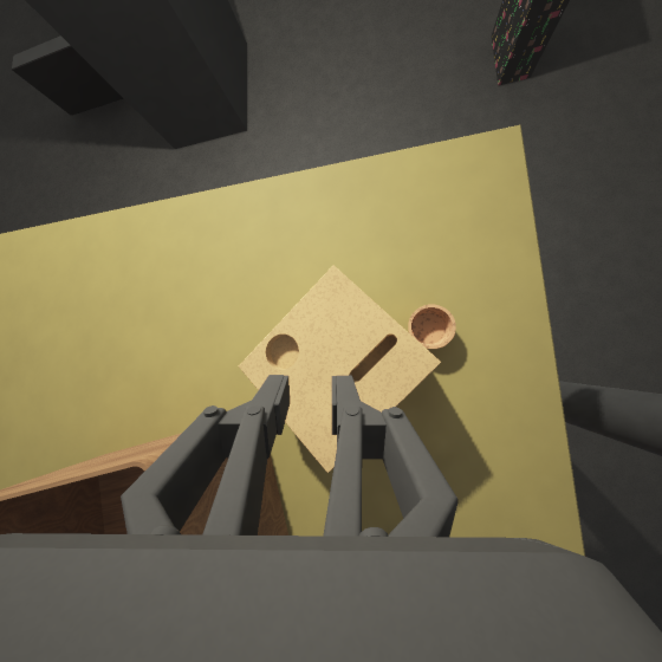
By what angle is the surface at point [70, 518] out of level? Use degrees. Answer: 90
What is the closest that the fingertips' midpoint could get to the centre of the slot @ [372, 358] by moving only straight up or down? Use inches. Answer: 1.2
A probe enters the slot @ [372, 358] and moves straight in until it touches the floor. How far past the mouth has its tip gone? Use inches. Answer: 0.7
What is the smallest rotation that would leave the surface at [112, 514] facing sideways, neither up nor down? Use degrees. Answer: 90
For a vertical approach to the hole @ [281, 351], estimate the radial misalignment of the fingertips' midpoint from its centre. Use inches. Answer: 2.2
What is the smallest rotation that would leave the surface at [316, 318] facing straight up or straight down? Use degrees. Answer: 0
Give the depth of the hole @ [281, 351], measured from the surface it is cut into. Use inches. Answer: 0.4
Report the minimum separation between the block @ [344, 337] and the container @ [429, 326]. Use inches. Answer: 0.2
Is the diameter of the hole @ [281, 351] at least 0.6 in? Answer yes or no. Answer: yes
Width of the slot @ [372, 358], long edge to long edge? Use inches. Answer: 0.4
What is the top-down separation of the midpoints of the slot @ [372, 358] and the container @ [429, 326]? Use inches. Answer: 2.5
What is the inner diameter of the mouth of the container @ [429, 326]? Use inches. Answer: 1.5
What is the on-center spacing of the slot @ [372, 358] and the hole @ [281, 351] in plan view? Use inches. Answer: 3.1
